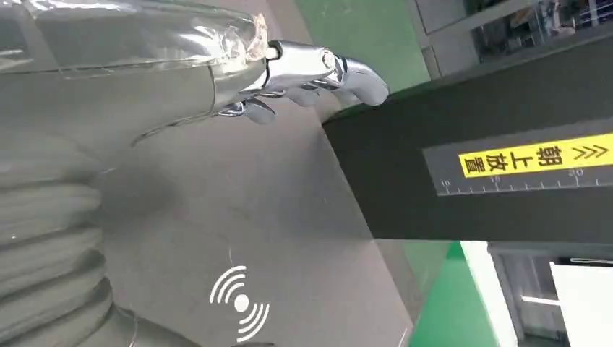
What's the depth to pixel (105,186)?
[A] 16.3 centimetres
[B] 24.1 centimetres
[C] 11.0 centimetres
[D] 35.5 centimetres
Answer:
A
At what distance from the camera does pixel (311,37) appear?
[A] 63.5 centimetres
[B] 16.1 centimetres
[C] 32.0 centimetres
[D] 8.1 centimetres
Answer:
C
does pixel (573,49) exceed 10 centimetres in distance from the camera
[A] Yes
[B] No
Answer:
A
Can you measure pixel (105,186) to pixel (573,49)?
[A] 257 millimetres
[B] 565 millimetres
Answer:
A
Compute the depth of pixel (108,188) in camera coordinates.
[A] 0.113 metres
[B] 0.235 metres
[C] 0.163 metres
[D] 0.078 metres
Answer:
C
